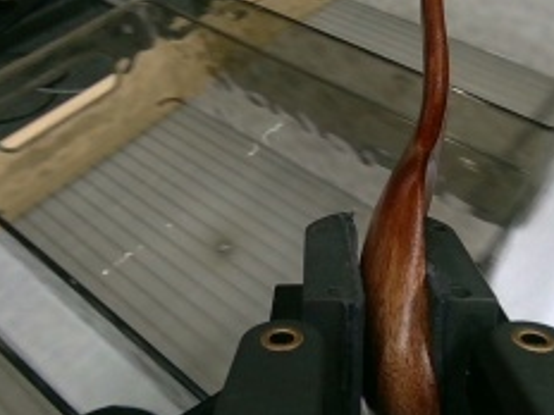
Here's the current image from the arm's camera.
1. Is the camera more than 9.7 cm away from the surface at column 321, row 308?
No
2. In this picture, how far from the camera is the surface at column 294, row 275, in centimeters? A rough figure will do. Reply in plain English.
By my estimate, the surface at column 294, row 275 is 28 cm from the camera.
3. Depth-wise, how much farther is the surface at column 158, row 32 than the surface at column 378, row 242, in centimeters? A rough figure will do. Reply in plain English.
From the camera, the surface at column 158, row 32 is more distant than the surface at column 378, row 242 by 27 cm.
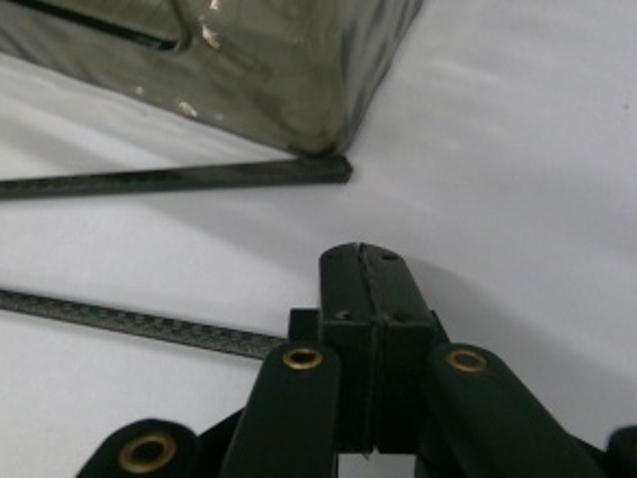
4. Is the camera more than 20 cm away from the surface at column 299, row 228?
No
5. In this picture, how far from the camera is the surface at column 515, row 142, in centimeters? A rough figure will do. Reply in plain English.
By my estimate, the surface at column 515, row 142 is 13 cm from the camera.
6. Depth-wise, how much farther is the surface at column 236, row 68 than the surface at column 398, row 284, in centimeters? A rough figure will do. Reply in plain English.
From the camera, the surface at column 236, row 68 is more distant than the surface at column 398, row 284 by 2 cm.
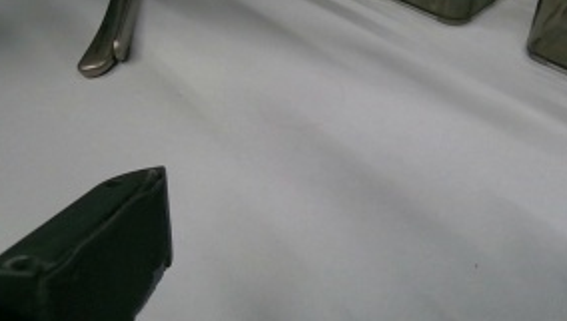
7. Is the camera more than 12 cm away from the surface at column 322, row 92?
Yes
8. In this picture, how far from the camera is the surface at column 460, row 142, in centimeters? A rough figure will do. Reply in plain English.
By my estimate, the surface at column 460, row 142 is 16 cm from the camera.
